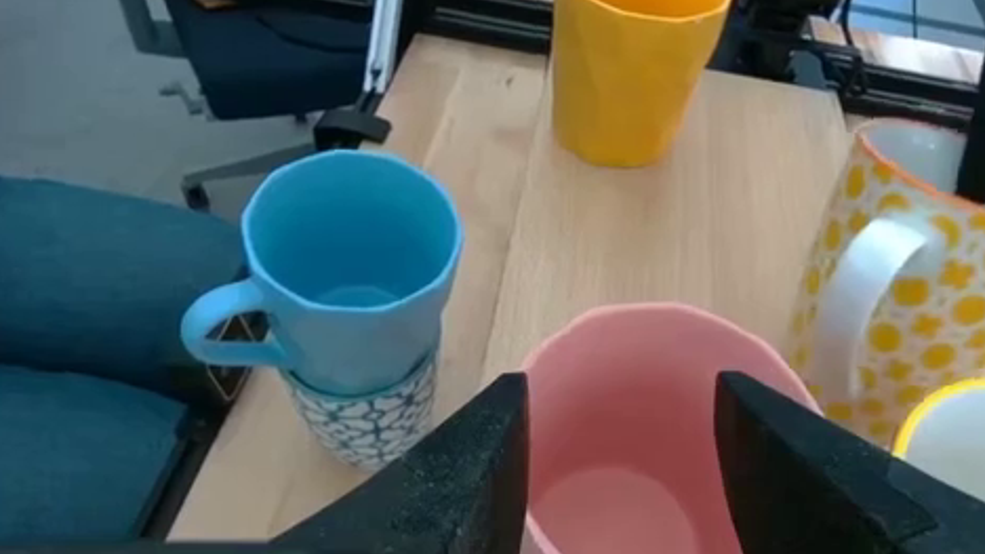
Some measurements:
1. Lateral offset direction of the pink mug at (642,369) relative to the TCP: left or right?
(a) left
(b) right
(b) right
2. Along the gripper's pointing direction, would the pink mug at (642,369) lie beyond a 0.14 m advance?
(a) No
(b) Yes
(a) No
3. Please estimate the fingertips' distance from the blue mug at (352,230).
(a) 0.25 m
(b) 0.89 m
(c) 0.47 m
(a) 0.25 m
